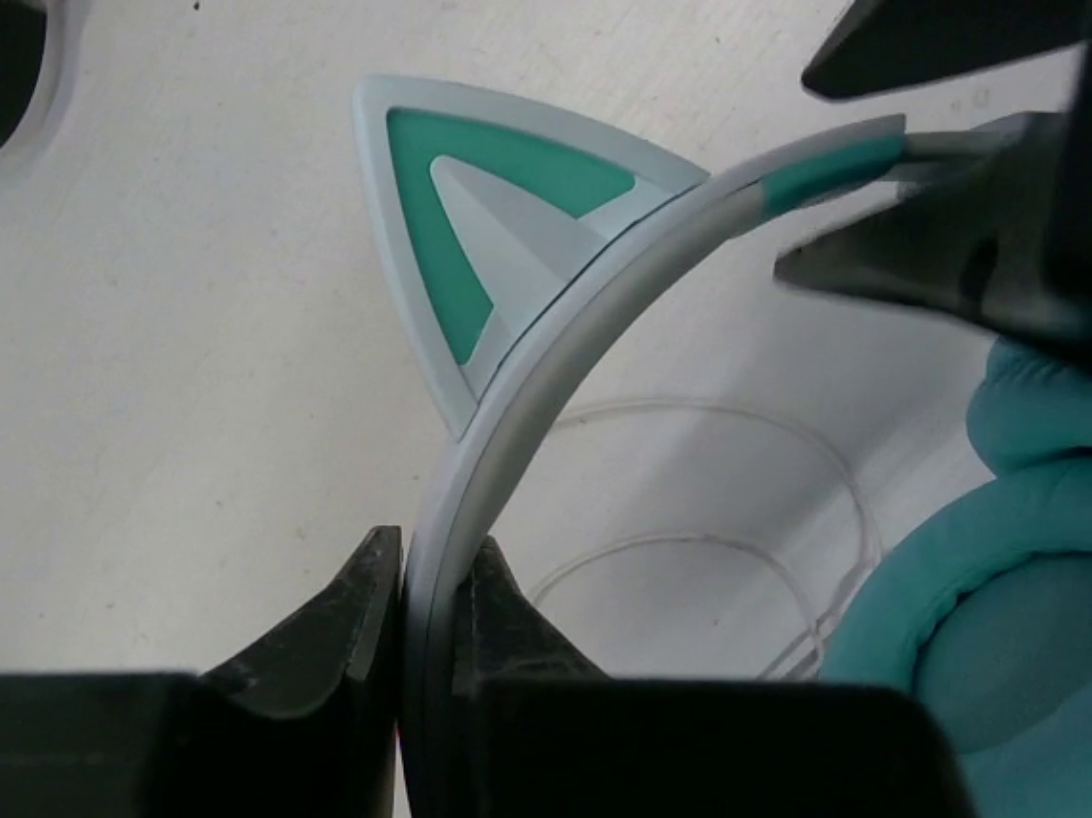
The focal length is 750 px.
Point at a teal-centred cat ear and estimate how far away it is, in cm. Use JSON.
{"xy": [500, 192], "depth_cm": 10.7}
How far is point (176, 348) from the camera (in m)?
0.356
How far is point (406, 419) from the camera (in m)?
0.334
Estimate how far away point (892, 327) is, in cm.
27.7
